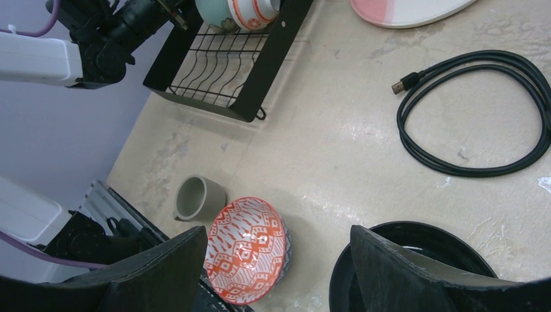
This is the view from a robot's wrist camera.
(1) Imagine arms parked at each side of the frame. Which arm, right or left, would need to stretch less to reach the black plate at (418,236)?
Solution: Right
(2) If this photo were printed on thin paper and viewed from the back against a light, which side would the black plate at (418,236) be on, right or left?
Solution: Left
